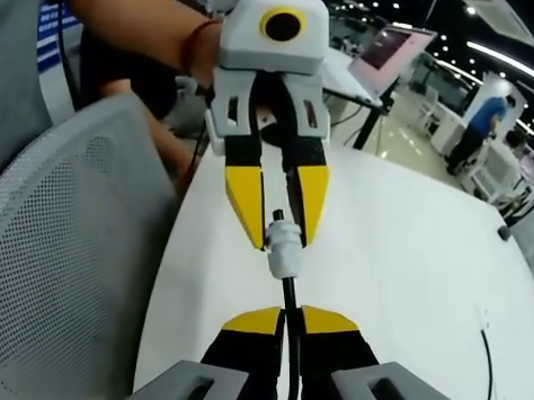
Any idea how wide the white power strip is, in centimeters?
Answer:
no white power strip visible
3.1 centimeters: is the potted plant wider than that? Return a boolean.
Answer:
can't see any potted plant
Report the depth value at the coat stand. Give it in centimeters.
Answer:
no coat stand in view
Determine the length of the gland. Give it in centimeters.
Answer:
3.3
